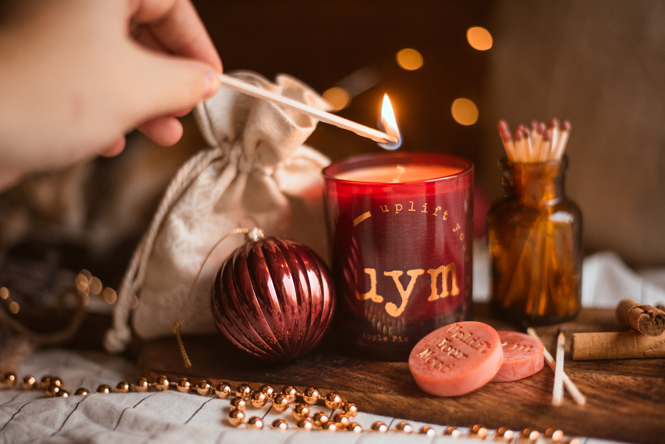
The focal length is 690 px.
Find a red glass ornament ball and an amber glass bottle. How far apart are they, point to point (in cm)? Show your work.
Red glass ornament ball: at (274, 298), depth ≈ 30.4 cm
Amber glass bottle: at (534, 245), depth ≈ 33.9 cm
Difference in the image plane ≈ 12.6 cm
Depth difference = 33.9 - 30.4 = 3.5 cm
Straight-line distance = √(difference in the image plane² + depth difference²) = √(12.6² + 3.5²) = 13.1 cm
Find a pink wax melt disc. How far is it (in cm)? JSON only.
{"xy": [456, 358], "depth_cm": 29.1}
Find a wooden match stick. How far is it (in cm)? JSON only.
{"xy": [309, 111], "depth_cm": 30.1}
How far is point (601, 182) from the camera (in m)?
0.45
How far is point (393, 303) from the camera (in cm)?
31.4
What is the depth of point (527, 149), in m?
0.34
